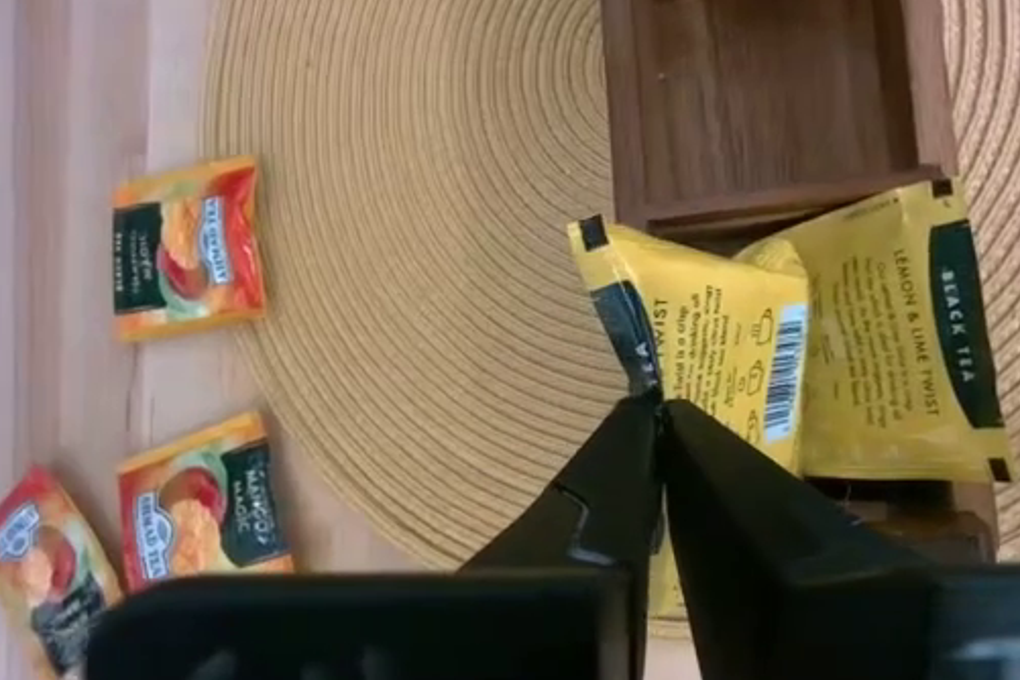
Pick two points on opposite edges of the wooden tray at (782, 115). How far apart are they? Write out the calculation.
Actual size ≈ 7.9 cm
Edges: (610, 101), (945, 77)
Size in pixels = √((945 − 610)² + (101 − 77)²) = 336 px
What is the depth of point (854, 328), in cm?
15.3
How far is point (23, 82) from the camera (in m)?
0.291
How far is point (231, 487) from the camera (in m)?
0.244
